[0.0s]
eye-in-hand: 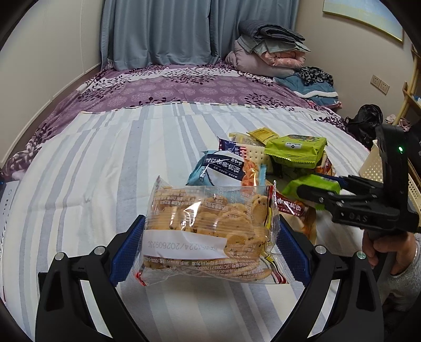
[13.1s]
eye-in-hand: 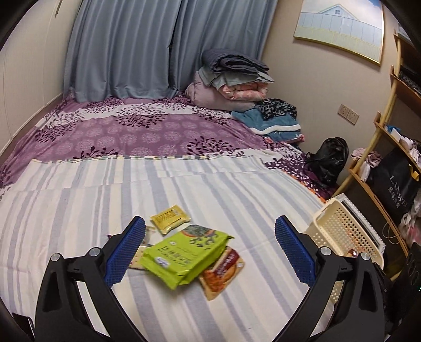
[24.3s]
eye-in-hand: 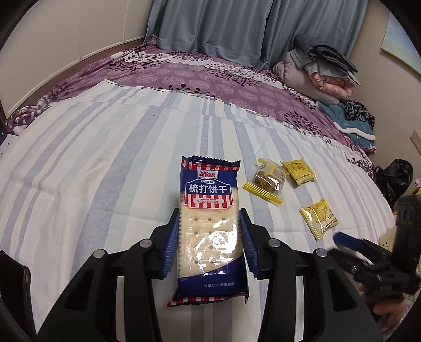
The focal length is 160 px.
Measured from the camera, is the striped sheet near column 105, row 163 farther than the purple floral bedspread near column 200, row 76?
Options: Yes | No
No
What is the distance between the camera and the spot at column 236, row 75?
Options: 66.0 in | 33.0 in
33.0 in
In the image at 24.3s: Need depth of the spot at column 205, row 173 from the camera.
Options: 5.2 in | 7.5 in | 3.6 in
5.2 in
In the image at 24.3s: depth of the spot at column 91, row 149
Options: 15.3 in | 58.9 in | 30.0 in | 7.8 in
7.8 in
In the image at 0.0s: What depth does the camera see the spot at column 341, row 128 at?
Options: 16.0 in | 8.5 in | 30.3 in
30.3 in
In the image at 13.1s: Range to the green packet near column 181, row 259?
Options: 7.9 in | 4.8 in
7.9 in
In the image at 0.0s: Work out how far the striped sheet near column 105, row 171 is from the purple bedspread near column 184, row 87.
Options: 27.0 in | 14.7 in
27.0 in
